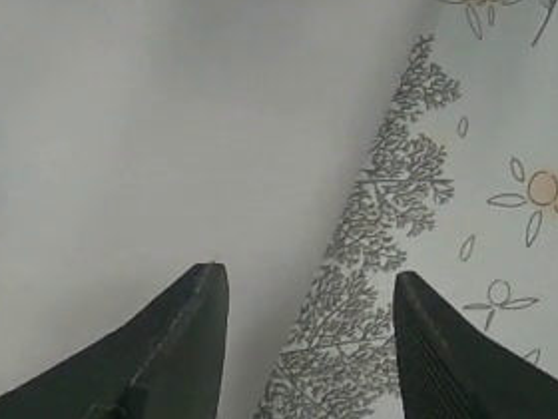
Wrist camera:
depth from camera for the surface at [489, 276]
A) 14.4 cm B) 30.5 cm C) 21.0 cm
C)
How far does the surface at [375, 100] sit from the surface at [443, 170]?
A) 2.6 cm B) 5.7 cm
A)
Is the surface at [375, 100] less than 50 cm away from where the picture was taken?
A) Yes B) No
A)
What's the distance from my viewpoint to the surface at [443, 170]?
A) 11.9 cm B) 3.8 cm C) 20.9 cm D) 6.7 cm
C)
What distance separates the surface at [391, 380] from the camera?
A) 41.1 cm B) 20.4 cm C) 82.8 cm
B)
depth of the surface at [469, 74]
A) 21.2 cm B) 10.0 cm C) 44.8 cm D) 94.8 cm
A)
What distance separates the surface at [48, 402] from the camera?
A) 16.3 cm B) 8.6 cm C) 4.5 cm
B)
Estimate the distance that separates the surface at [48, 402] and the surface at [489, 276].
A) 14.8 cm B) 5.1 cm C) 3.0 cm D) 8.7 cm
A)
